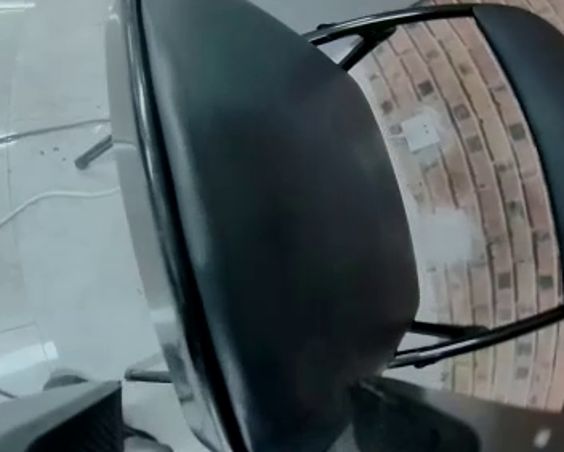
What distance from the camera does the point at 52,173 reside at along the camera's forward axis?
0.33 meters

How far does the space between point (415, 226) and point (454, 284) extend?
0.19m

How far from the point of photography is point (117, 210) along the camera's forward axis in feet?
1.29

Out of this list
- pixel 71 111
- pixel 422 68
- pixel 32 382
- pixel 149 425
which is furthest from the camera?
pixel 422 68

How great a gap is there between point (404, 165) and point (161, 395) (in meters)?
0.83

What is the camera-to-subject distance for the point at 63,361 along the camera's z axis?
0.26 meters

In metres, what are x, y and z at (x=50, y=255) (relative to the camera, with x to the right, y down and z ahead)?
(-0.390, 0.038, 0.294)

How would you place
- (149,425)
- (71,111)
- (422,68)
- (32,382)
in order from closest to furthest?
(32,382), (149,425), (71,111), (422,68)

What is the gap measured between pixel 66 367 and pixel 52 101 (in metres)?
0.54

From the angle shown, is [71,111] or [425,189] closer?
[71,111]

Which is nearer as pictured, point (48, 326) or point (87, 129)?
point (48, 326)

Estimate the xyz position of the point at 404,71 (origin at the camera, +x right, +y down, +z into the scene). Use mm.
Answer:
(358, -441, 630)

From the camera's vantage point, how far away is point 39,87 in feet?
1.08

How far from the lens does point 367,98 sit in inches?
28.16

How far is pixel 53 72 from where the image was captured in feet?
1.17

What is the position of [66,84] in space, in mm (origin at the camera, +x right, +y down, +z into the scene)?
(-449, -339, 375)

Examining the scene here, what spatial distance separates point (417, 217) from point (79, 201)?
32.09 inches

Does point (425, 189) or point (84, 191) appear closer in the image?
point (84, 191)

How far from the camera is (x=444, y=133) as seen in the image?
0.60 meters

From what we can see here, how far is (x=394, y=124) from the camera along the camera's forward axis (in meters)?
0.68

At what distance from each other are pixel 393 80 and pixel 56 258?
3.019 ft

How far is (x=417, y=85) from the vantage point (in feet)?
2.03

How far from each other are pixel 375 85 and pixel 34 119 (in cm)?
86.4
